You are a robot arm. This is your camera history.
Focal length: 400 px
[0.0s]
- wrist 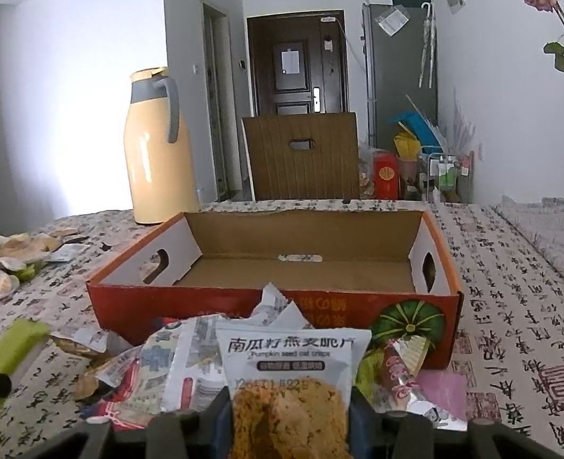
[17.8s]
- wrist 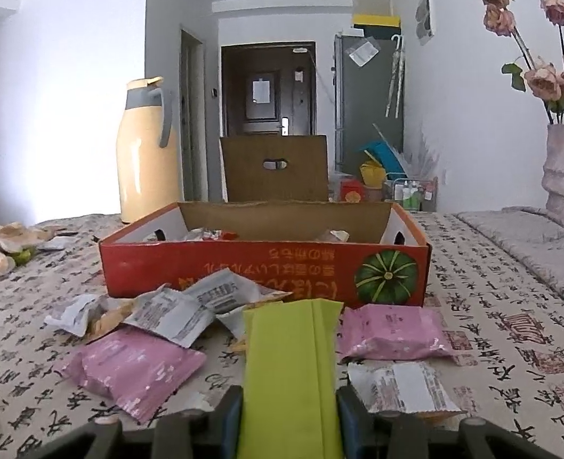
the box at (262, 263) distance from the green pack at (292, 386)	0.24 meters
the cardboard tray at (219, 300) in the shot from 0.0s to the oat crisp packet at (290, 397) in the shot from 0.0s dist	0.20 meters
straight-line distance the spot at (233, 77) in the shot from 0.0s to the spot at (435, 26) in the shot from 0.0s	2.30 meters
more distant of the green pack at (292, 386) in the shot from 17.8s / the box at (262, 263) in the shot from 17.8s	The box
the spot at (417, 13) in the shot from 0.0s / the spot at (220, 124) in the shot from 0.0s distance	2.27 meters
